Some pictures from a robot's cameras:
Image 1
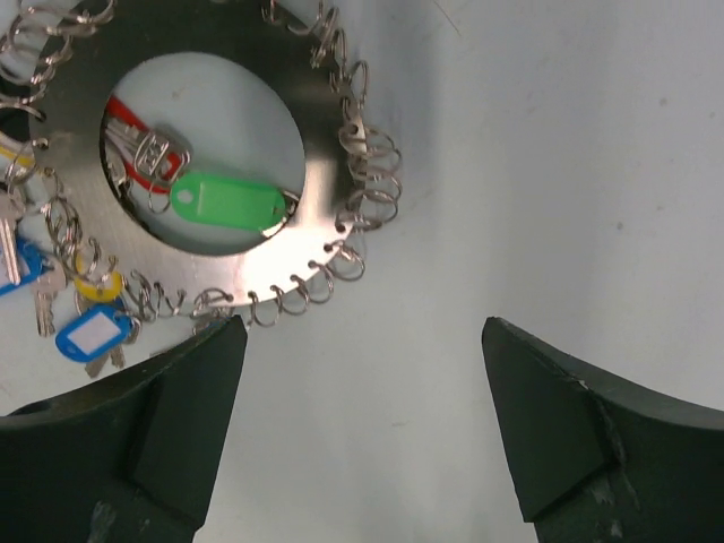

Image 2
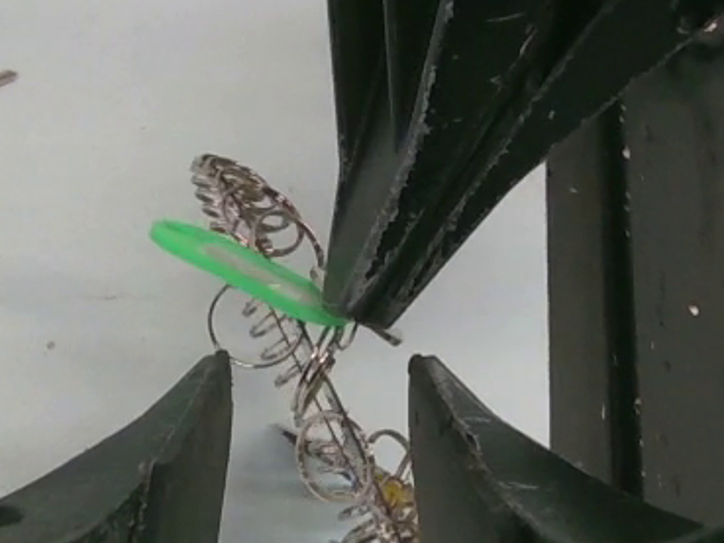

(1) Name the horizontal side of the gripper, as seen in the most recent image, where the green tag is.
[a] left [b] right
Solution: [a] left
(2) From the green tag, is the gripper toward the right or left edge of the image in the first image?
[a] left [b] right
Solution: [b] right
